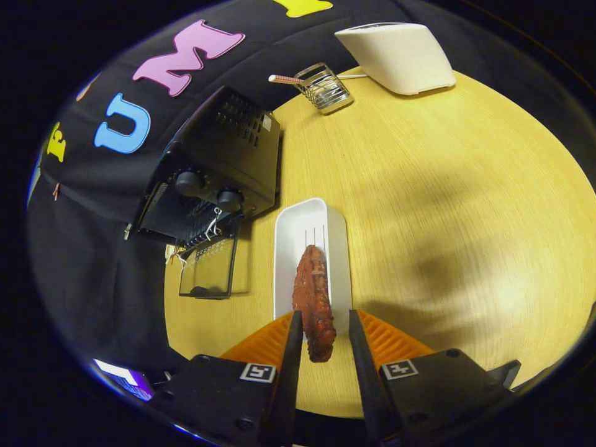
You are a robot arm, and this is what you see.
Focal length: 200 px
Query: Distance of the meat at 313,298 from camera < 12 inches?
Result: yes
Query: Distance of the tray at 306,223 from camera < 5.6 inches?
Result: no
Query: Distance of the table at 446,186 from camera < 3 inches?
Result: no
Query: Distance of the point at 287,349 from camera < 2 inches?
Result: no
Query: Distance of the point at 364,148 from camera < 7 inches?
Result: no
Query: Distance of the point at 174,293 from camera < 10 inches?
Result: no
